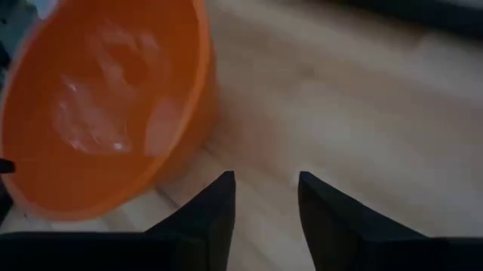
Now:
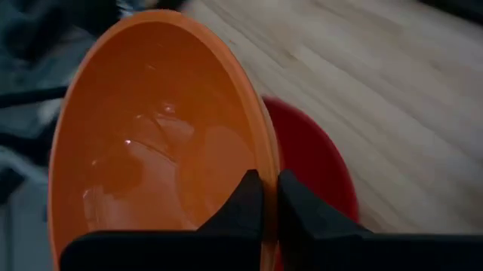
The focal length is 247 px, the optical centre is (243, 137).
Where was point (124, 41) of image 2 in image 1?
moved
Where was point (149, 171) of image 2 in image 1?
out of view
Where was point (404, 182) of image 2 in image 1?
out of view
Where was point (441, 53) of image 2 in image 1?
out of view
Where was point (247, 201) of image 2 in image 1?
on the gripper
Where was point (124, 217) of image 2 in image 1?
out of view
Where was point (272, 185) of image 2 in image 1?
on the gripper
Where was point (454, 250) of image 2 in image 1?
on the gripper
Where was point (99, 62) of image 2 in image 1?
moved
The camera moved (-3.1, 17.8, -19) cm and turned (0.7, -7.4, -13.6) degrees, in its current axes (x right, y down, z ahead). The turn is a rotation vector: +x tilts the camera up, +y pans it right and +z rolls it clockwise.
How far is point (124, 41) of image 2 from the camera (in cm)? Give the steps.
Match in image 1: it moved, so can't triangulate
Depth: about 16.6 cm
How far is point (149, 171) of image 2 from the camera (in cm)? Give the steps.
Match in image 1: out of view, so can't triangulate
Depth: about 20.8 cm
